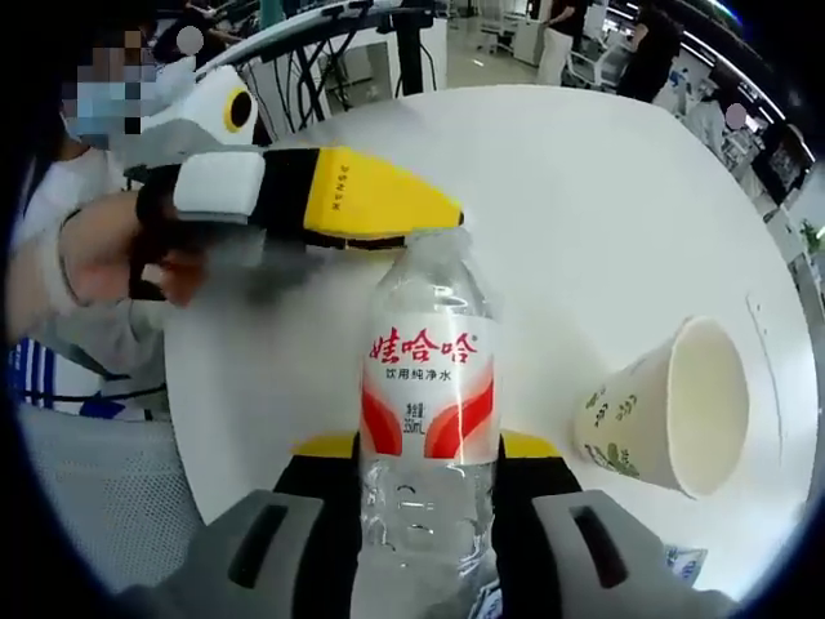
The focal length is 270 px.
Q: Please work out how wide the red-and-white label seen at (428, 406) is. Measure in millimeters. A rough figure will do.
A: 42 millimetres
